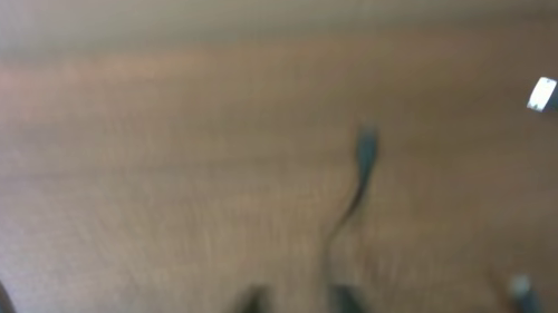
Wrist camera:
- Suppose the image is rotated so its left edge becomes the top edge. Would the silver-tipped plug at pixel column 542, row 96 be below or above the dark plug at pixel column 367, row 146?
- below
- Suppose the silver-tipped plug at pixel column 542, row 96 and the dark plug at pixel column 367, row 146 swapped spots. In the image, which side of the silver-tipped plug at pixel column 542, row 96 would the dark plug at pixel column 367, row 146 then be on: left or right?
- right
